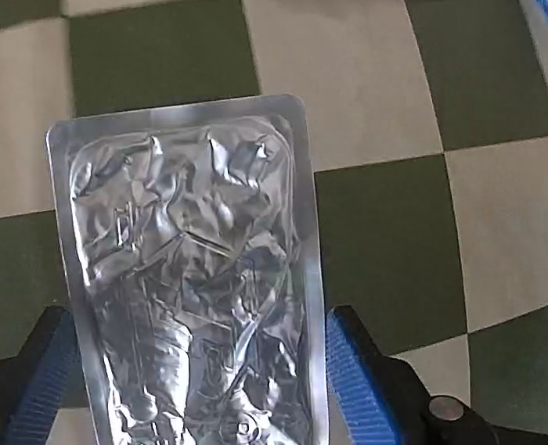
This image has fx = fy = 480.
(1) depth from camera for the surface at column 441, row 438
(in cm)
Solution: roughly 6.9 cm
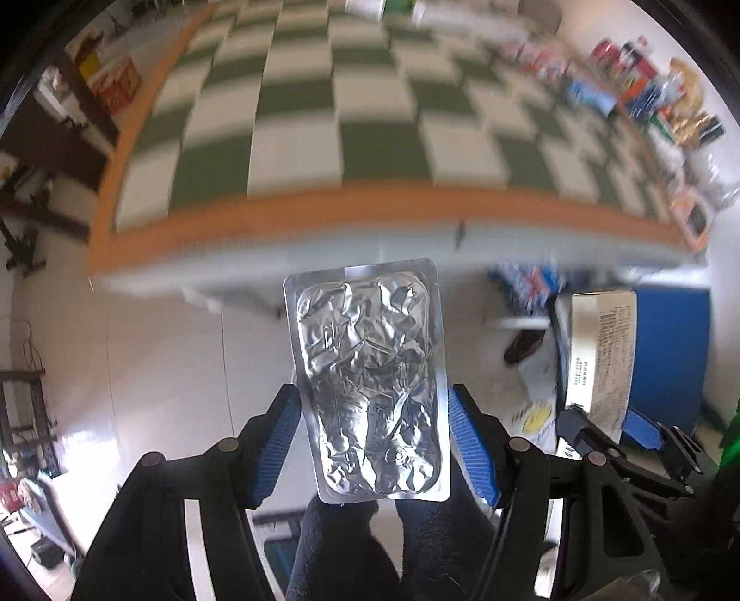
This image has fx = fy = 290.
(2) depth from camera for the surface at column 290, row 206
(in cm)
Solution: roughly 19.6 cm
